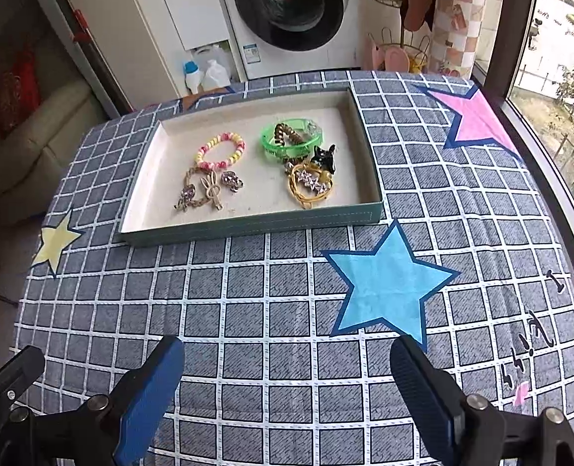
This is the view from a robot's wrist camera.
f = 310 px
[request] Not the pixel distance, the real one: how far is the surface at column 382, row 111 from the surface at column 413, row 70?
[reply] 111.2 centimetres
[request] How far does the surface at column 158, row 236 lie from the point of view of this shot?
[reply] 32.3 centimetres
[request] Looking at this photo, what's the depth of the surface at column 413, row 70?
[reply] 121.9 centimetres
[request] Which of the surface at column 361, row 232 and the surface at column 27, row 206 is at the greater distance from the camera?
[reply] the surface at column 27, row 206
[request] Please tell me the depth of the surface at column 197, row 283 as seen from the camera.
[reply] 30.7 centimetres
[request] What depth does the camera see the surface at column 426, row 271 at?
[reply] 27.6 centimetres
